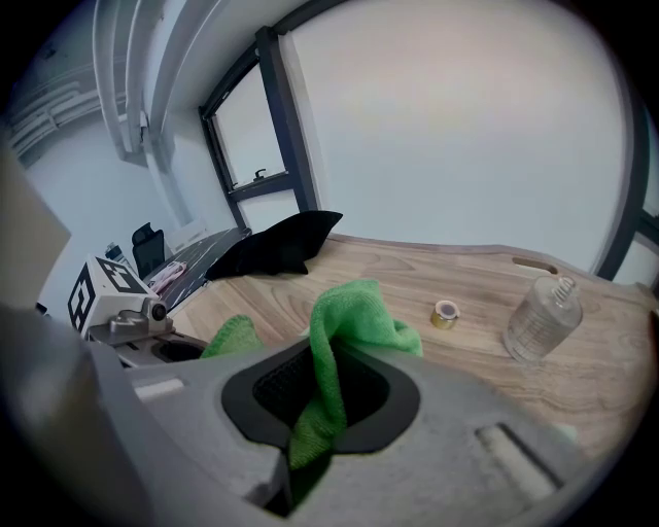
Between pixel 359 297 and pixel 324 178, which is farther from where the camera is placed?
pixel 324 178

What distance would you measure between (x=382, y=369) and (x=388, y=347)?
0.028 metres

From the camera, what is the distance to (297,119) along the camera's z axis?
60.8 centimetres

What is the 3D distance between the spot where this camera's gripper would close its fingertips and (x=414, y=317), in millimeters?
138

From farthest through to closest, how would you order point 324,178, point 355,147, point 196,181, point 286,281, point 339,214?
point 196,181 > point 324,178 > point 355,147 > point 339,214 > point 286,281

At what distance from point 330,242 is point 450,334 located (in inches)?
12.07

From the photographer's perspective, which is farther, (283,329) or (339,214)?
(339,214)

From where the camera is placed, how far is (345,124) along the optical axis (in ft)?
1.804

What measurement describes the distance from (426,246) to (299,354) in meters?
0.316

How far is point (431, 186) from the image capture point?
0.521m

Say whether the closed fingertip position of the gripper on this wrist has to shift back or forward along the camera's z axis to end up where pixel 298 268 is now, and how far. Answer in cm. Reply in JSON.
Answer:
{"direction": "forward", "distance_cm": 19.2}

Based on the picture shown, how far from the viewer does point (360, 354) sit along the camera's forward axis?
3.02 inches

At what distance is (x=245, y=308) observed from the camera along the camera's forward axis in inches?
9.85

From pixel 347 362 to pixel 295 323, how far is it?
0.142 m

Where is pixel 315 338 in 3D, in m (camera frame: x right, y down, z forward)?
(-0.006, 0.045, 0.087)

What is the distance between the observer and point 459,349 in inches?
4.95

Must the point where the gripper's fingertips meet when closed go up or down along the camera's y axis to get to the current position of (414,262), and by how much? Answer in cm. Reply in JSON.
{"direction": "up", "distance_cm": 5.1}

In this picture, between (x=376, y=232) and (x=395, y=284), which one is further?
(x=376, y=232)

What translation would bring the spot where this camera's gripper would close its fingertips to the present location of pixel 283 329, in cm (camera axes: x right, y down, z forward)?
(-5.2, 4.1, 9.6)

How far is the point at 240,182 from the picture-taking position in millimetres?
1180

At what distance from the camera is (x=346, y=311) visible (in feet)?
0.309

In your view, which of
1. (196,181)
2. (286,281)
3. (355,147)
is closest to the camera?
(286,281)

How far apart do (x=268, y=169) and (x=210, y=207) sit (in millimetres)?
702

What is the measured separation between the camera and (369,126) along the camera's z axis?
51.0 cm

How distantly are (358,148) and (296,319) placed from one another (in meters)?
0.718

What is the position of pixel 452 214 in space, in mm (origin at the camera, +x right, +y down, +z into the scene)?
(525, -197, 530)

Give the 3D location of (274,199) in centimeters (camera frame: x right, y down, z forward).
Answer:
(-34.9, -42.4, 98.2)
